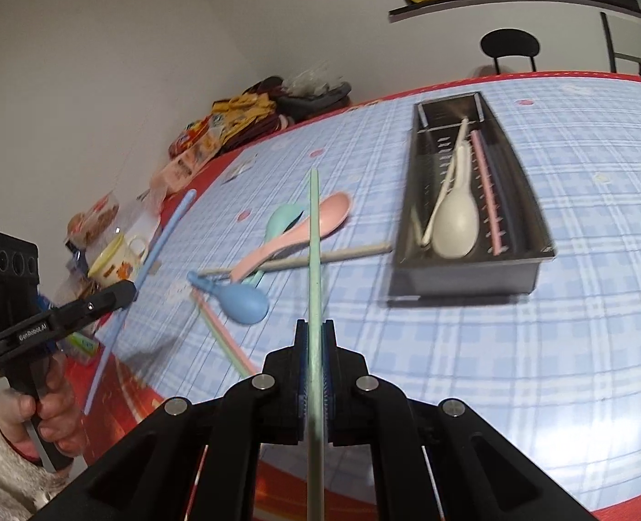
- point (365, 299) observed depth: 8.0 in
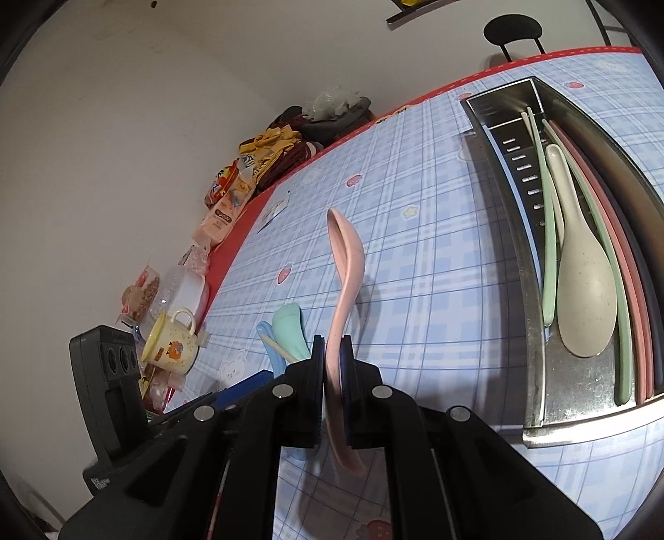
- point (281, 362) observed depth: 8.3 in
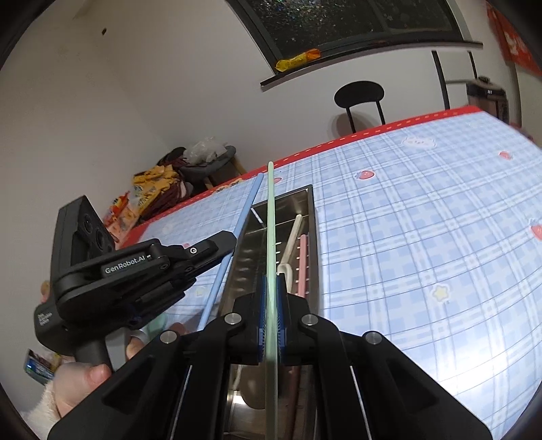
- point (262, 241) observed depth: 10.9 in
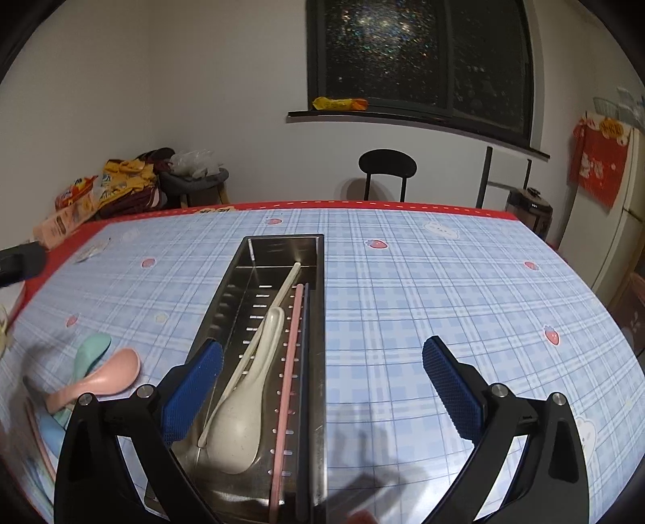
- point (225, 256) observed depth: 12.9 in
